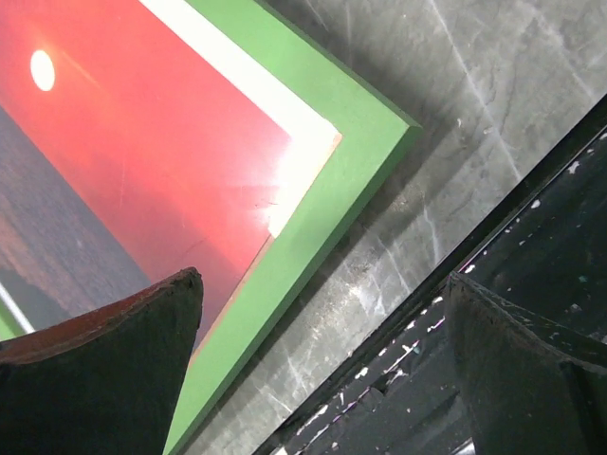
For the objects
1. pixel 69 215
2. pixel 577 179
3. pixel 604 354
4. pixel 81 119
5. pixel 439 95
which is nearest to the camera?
pixel 604 354

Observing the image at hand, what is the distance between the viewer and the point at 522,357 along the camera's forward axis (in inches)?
3.18

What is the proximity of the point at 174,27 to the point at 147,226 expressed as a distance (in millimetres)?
112

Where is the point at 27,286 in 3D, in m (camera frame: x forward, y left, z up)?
(0.337, 0.214, -0.046)

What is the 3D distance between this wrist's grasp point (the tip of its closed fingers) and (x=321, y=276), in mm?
76

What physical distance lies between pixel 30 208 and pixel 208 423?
0.203 meters

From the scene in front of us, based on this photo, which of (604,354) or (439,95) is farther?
(439,95)

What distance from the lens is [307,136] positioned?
7.60 inches

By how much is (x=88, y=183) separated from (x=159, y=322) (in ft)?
0.645

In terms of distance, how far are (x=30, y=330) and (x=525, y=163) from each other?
14.87 inches

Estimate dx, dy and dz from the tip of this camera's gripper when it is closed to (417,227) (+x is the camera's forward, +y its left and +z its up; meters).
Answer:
(0.046, -0.049, 0.018)

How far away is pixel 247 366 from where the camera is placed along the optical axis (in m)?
0.259

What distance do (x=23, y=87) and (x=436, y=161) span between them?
282mm

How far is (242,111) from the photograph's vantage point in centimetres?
20.6

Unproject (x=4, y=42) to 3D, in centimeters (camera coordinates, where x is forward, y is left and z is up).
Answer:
(29.6, 20.3, 12.6)

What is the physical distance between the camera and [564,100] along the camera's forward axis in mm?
159

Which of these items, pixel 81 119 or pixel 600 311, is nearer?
pixel 600 311

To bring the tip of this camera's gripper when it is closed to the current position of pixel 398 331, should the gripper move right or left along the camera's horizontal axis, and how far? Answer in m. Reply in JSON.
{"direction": "right", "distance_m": 0.042}

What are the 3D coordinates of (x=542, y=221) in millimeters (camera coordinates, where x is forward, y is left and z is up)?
(168, -103, 3)

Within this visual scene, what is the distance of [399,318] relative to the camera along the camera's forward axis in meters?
0.206

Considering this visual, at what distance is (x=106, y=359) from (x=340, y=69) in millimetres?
139

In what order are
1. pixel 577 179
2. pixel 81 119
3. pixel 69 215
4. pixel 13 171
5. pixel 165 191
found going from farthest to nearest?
pixel 13 171, pixel 69 215, pixel 81 119, pixel 165 191, pixel 577 179

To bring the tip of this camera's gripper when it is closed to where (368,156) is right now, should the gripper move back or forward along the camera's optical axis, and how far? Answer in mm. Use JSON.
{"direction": "forward", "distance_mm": 23}

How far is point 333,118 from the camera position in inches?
7.06

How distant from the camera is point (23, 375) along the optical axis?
0.069 meters

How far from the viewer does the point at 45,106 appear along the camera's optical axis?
28.7 centimetres

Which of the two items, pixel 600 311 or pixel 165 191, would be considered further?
pixel 165 191
